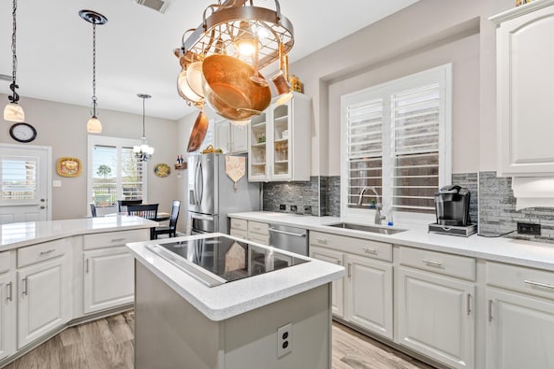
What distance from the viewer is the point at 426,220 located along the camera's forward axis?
8.61ft

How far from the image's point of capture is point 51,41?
10.8ft

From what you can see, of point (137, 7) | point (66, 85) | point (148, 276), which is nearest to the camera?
point (148, 276)

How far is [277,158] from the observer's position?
3.78 m

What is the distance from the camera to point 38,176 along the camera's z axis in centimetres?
523

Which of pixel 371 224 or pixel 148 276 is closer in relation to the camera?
pixel 148 276

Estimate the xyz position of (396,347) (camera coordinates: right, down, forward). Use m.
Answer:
(0.91, 1.24, 2.19)

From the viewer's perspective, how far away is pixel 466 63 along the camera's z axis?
2418 millimetres

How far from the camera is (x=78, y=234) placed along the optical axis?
8.41 ft

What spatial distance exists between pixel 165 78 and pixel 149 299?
3718 millimetres

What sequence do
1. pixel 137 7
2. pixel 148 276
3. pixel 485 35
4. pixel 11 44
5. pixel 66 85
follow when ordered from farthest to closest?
pixel 66 85 → pixel 11 44 → pixel 137 7 → pixel 485 35 → pixel 148 276

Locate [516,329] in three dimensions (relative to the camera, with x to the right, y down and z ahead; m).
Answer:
(1.33, 0.81, 1.59)

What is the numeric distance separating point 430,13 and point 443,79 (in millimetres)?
578

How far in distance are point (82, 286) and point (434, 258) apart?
2.90 metres

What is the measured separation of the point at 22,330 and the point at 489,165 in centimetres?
359

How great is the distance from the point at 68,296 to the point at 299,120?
287 cm

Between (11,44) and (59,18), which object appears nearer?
(59,18)

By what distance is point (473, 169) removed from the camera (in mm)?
2361

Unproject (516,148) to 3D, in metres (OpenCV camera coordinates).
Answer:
(1.49, -0.23, 1.80)

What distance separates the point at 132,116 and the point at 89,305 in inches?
187

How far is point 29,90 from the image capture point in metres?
4.84

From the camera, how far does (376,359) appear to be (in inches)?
82.7

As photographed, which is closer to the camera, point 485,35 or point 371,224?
point 485,35
